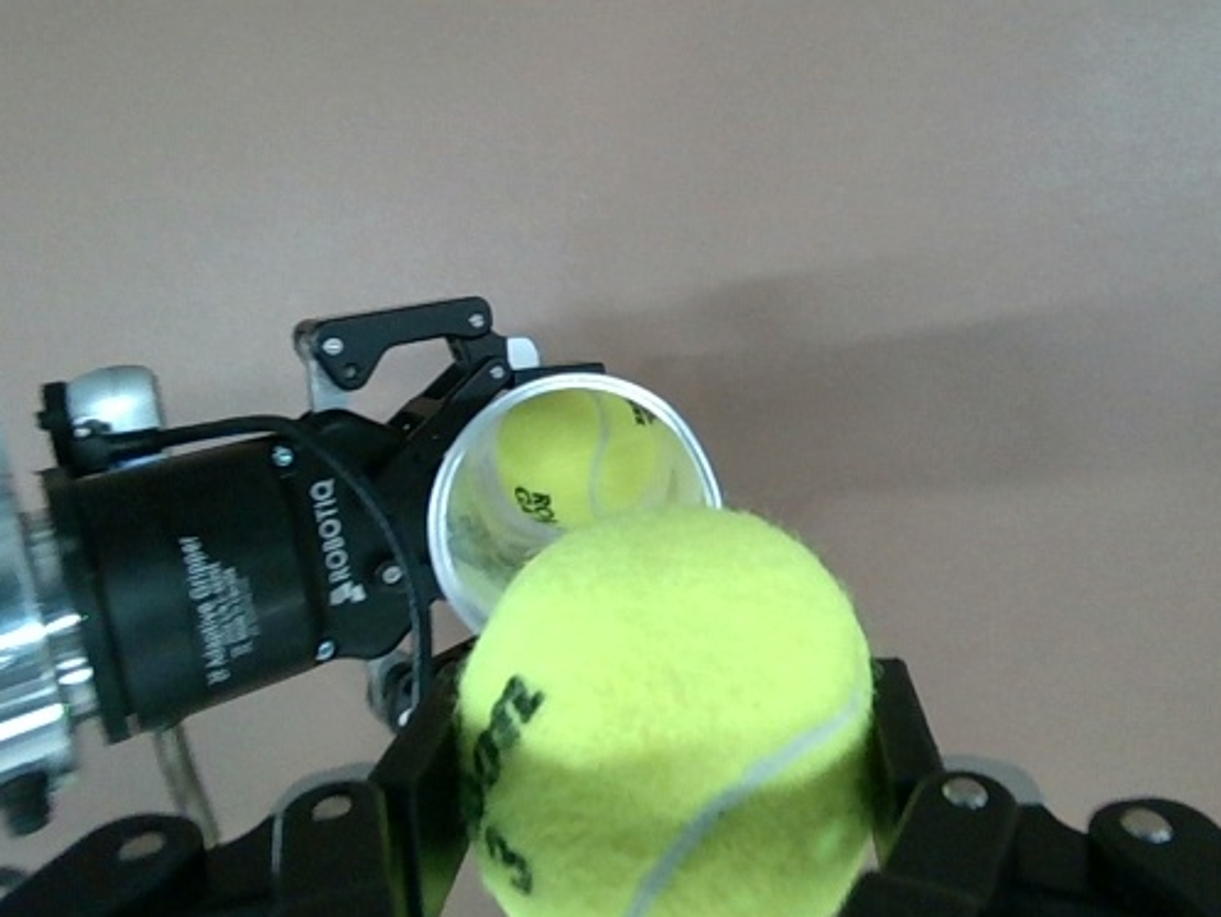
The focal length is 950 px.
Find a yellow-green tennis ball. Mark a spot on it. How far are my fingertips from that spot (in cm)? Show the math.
Where the fingertips would meet: at (673, 699), depth ≈ 16.4 cm
Yellow-green tennis ball: at (668, 682), depth ≈ 12.7 cm
Forward = object depth - fingertip depth = 12.7 - 16.4 = -3.7 cm
Right of the fingertips ≈ 0.2 cm
Down from the fingertips ≈ -1.6 cm
Distance = √(forward² + right² + down²) = √((-3.7)² + 0.2² + (-1.6)²) = 4.0 cm
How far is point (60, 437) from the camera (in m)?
0.315
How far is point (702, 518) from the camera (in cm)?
15.2
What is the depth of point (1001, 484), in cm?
45.1
